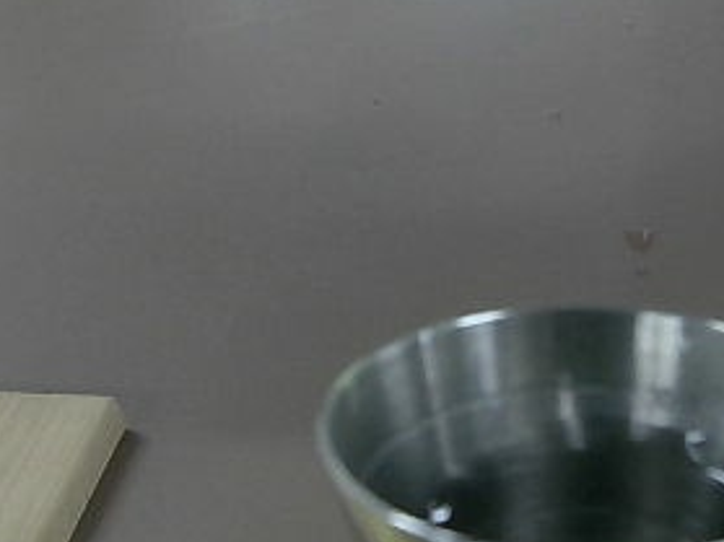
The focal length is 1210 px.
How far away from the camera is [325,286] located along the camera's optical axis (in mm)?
509

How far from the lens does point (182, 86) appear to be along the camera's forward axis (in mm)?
659

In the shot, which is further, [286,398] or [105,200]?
[105,200]

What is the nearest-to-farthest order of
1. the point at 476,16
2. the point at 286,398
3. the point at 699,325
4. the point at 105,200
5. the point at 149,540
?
the point at 699,325, the point at 149,540, the point at 286,398, the point at 105,200, the point at 476,16

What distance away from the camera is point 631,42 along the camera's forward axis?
61.9 centimetres

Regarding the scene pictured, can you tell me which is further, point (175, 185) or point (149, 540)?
point (175, 185)

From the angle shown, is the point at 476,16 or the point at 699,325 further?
the point at 476,16

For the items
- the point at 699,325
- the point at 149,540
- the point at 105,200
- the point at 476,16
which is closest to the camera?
the point at 699,325

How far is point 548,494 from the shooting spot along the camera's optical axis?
120 millimetres

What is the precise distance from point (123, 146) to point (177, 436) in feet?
0.695

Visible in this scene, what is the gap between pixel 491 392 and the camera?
0.400 feet

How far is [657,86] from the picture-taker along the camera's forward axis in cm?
58.3

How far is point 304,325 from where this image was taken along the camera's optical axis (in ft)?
1.617

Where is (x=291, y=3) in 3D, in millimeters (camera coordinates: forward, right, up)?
(716, -42, 159)

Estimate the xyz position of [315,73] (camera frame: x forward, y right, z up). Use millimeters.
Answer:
(649, -25, 106)

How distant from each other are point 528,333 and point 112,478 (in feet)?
1.144

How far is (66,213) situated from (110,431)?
0.162 meters

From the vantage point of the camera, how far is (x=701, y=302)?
0.463 m

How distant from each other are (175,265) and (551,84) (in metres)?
0.209

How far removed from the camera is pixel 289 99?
631 millimetres

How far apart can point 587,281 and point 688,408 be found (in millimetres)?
369

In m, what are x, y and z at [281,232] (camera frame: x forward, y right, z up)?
(0.543, -0.035, 0.018)

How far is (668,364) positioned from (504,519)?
22mm
